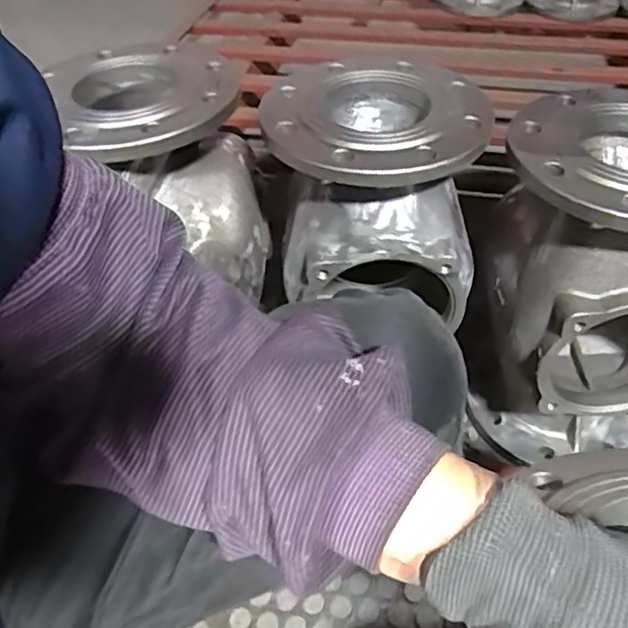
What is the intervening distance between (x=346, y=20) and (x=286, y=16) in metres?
0.172

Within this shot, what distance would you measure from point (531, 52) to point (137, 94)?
103.5cm

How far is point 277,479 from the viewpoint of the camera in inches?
8.85

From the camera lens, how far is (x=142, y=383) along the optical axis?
25.6 cm

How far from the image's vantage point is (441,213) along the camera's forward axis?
22.55 inches

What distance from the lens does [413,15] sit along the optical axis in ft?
5.066

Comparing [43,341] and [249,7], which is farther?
[249,7]

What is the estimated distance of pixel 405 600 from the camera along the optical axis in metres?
0.623

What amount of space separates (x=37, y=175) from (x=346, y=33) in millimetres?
1450

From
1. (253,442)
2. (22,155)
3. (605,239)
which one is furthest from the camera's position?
(605,239)

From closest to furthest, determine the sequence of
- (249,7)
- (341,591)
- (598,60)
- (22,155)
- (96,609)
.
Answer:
(22,155)
(96,609)
(341,591)
(598,60)
(249,7)

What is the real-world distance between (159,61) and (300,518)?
0.575m

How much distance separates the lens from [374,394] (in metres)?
0.228

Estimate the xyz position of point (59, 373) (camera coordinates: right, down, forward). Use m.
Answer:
(-0.095, 0.021, 0.246)

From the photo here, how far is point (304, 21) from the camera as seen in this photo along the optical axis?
62.99 inches

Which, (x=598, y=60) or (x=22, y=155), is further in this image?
(x=598, y=60)

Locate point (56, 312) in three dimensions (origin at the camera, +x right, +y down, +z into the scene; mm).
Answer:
(-94, -1, 239)

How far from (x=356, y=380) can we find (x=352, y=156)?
32.1 centimetres

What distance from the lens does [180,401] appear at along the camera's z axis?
0.801 feet

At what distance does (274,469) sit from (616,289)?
0.398 m

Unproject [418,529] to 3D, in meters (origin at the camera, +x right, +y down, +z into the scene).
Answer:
(0.038, 0.076, 0.224)

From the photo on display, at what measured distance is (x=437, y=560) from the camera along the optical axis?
21.4 centimetres

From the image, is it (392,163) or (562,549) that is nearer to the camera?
(562,549)
